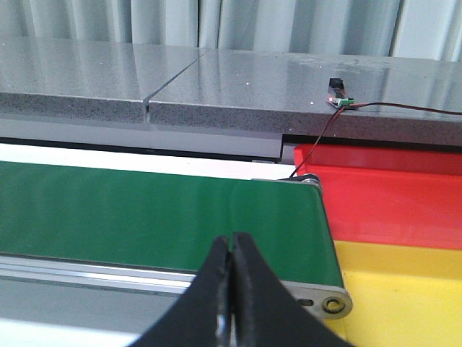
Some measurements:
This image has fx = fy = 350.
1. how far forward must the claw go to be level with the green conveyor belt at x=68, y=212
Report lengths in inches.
7.6 in ahead.
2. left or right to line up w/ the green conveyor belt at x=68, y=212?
Left!
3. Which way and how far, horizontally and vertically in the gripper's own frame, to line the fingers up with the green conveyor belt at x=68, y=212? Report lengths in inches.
It's 6.0 in left and 3.4 in down in the gripper's frame.
